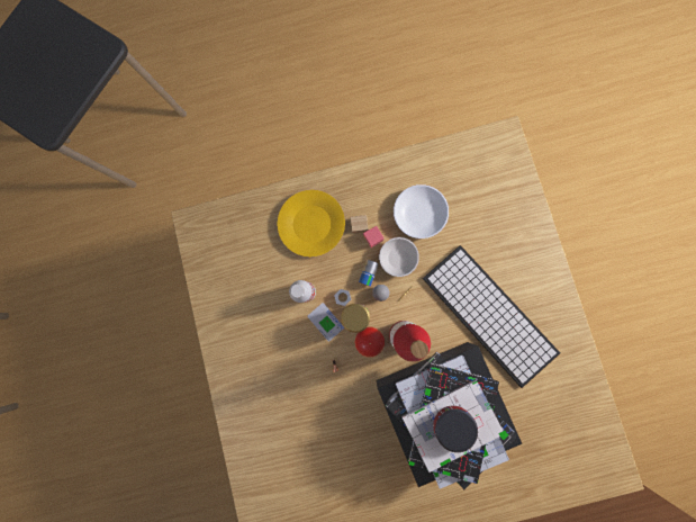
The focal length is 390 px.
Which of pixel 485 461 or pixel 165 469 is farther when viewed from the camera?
pixel 165 469

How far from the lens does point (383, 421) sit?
0.983 m

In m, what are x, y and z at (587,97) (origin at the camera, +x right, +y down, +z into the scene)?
(1.010, -0.690, 1.660)

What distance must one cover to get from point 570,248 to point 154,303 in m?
1.734

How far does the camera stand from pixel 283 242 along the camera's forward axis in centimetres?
102.2

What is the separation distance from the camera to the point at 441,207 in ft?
3.338

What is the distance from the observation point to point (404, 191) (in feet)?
3.317

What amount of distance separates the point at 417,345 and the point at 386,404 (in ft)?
0.777

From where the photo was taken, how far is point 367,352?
37.10 inches

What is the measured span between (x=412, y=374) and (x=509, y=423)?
23.8 centimetres

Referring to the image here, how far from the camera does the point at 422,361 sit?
0.983 m

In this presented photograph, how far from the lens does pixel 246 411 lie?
100.2 cm

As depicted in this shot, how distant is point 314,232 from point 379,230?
0.563 ft

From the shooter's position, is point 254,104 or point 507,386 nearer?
point 507,386

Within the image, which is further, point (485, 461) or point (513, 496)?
point (513, 496)

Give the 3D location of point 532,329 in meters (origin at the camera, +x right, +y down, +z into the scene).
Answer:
(0.455, 0.168, 0.973)

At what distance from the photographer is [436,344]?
997 mm
